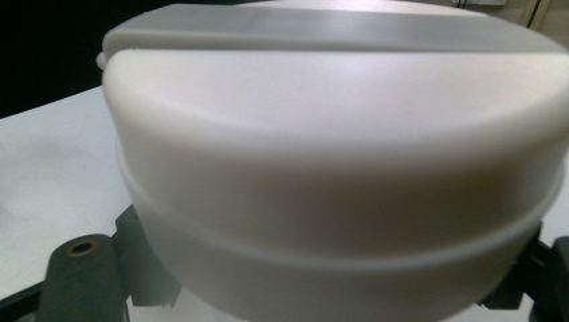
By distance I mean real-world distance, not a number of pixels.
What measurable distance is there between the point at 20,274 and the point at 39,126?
0.235 meters

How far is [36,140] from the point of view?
0.323 m

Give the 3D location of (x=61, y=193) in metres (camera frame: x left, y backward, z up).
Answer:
(0.190, -0.247, -0.028)

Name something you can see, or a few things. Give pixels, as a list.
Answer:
- lid (336, 153)

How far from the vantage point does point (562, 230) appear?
0.631ft

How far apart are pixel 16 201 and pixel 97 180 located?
0.203 ft

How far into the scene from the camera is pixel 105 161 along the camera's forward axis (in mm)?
281

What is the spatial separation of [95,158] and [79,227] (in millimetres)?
93

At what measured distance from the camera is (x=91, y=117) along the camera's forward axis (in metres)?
0.362

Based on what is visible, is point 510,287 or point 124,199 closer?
point 510,287

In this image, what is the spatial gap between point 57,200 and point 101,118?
151 millimetres

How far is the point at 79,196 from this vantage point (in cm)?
24.2

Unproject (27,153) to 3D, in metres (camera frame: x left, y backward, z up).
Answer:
(0.266, -0.301, 0.007)

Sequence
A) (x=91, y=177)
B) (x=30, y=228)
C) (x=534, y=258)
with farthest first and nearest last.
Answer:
(x=91, y=177) → (x=30, y=228) → (x=534, y=258)

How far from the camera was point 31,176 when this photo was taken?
269 millimetres

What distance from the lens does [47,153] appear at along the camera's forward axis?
11.72 inches

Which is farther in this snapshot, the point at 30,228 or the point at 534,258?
the point at 30,228

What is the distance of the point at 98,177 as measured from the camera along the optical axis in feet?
0.858
